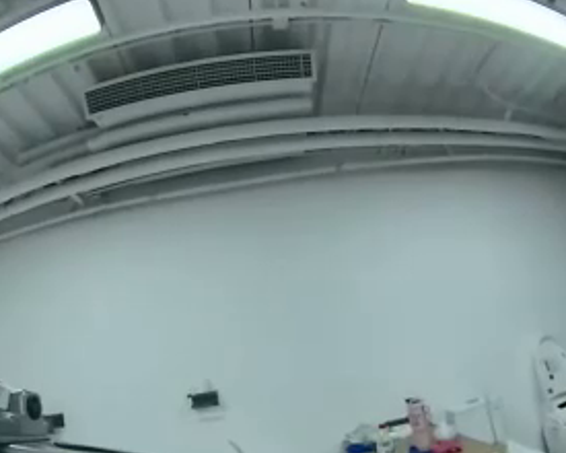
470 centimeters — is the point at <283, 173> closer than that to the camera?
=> Yes.
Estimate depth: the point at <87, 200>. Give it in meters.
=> Maybe 2.094 meters.
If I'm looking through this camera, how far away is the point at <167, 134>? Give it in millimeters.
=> The camera is 1927 millimeters from the point at <167, 134>.
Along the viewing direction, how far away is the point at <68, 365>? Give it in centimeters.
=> 168.5 centimeters from the camera.
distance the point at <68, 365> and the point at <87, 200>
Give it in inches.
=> 44.0 inches
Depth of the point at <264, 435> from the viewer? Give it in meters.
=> About 1.511 meters.
